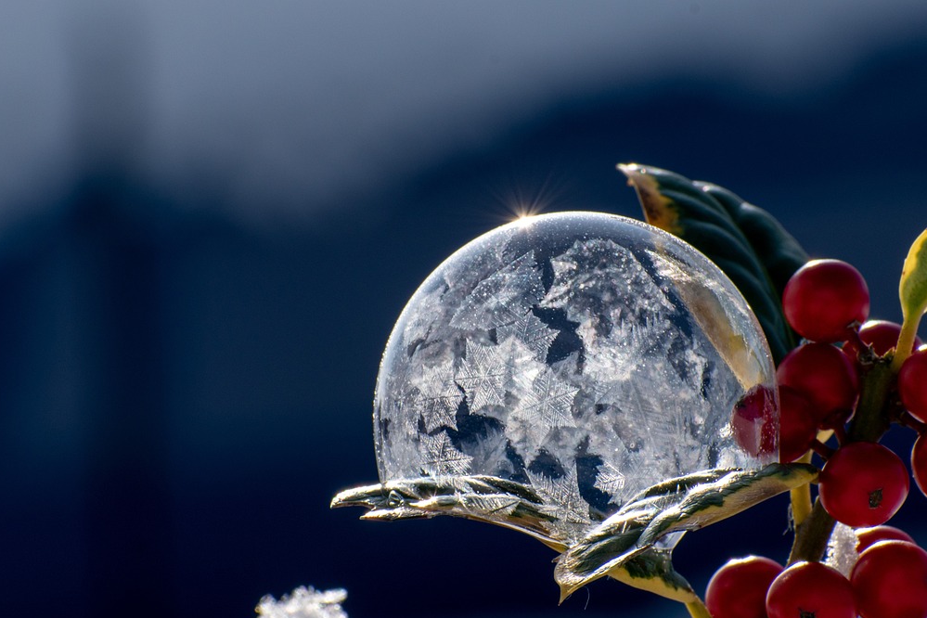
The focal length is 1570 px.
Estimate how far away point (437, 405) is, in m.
0.143
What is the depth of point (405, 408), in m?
0.146
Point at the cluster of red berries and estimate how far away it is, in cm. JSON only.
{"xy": [915, 403], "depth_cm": 15.8}
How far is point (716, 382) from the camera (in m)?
0.144
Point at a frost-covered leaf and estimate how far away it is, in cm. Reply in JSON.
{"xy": [513, 516], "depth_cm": 13.9}
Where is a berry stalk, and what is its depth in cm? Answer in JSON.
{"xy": [816, 533], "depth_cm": 16.9}
